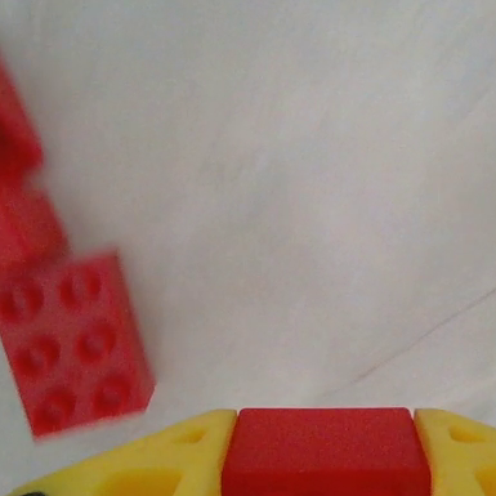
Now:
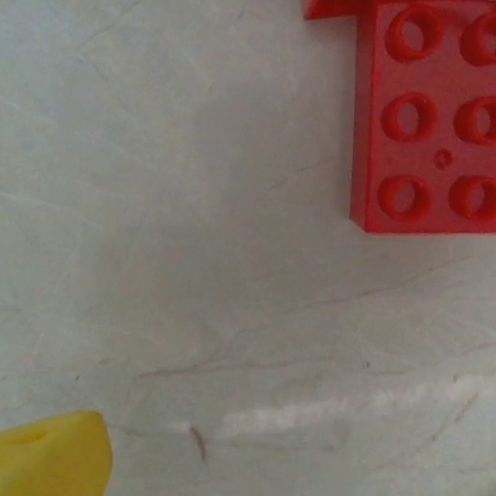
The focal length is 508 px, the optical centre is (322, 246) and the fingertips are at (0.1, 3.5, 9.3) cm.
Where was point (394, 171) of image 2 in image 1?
[41, 394]
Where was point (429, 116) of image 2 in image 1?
[51, 352]
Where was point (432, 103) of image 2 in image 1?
[54, 340]
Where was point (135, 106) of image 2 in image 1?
out of view
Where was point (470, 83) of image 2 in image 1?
[78, 318]
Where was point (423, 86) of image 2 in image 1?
[42, 331]
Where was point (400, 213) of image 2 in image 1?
[56, 420]
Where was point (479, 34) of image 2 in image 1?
[73, 284]
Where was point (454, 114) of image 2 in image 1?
[73, 342]
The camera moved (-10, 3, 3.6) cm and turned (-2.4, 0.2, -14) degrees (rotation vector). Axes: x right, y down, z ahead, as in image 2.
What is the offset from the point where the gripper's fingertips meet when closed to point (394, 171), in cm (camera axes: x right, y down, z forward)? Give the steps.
Match in image 1: (41, 394)
Lens distortion: small
Without the rotation = (41, 394) rotated by (2.4, -0.2, 14) degrees = (16, 300)
Parallax in x = 16 - 394 = -378 px
Pixels from centre = 16 - 322 = -306 px
Depth = (focal length * move right - pixels from centre * move ahead) / parallax = (508 * (-10) - (-306) * 3.6) / (-378) = (-5080 - (-1101.6)) / (-378) = -3978.4 / (-378) = 10.5 cm
Right of the camera = (x - centre x) * depth / focal length = (394 - 322) * 10.5 / 508 = 1.5 cm
Down from the camera = (y - centre y) * depth / focal length = (171 - 246) * 10.5 / 508 = -1.6 cm
From the fingertips = (right, down, depth) - fingertips = (1.5, -1.6, 10.5) - (0.1, 3.5, 9.3) = (1.4, -5.1, 1.2) cm
Between the fingers? no
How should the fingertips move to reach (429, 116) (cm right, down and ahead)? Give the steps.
Match in image 1: (51, 352)
Lens distortion: small
Without the rotation = (51, 352) rotated by (2.4, -0.2, 14) degrees = (35, 262)
Parallax in x = 35 - 429 = -394 px
Pixels from centre = 35 - 322 = -287 px
Depth = (focal length * move right - pixels from centre * move ahead) / parallax = (508 * (-10) - (-287) * 3.6) / (-394) = (-5080 - (-1033.2)) / (-394) = -4046.8 / (-394) = 10.3 cm
Right of the camera = (x - centre x) * depth / focal length = (429 - 322) * 10.3 / 508 = 2.2 cm
Down from the camera = (y - centre y) * depth / focal length = (116 - 246) * 10.3 / 508 = -2.6 cm
From the fingertips = (right, down, depth) - fingertips = (2.2, -2.6, 10.3) - (0.1, 3.5, 9.3) = (2.1, -6.1, 1.0) cm
Between the fingers? no
